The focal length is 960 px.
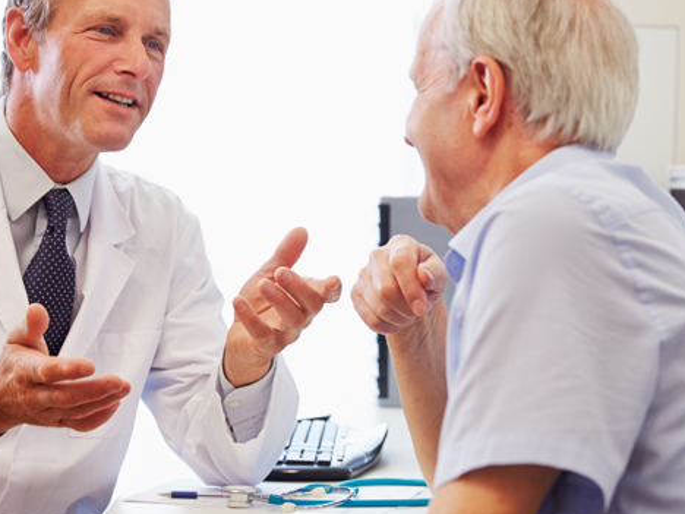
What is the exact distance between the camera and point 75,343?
136cm

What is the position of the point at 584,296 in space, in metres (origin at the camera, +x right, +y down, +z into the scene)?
(0.17, 0.03, 0.67)

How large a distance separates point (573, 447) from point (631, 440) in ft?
0.18

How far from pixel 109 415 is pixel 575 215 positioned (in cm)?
62

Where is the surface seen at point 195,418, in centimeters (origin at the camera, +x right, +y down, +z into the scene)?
(-21, 23, 136)

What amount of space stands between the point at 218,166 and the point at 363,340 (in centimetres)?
63

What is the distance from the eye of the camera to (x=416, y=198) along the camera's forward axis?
7.00 ft

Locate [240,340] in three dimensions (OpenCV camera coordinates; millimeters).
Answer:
(-141, 116, 1327)

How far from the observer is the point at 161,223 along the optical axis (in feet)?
5.04

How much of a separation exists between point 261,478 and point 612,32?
779mm

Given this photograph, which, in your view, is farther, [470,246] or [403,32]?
[403,32]

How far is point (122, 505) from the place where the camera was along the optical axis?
3.85 ft

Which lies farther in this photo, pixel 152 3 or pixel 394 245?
pixel 152 3

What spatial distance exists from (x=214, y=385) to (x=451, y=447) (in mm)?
744

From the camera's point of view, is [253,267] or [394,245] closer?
[394,245]

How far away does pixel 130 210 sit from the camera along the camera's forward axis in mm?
1527

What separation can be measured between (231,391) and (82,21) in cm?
58

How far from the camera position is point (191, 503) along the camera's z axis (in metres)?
1.21

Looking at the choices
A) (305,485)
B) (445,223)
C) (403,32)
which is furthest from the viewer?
(403,32)

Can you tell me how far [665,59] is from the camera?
7.05 feet

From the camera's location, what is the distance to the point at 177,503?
1207 millimetres

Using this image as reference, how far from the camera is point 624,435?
2.18 ft

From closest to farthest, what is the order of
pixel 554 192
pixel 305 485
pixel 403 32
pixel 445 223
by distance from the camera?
pixel 554 192 → pixel 445 223 → pixel 305 485 → pixel 403 32
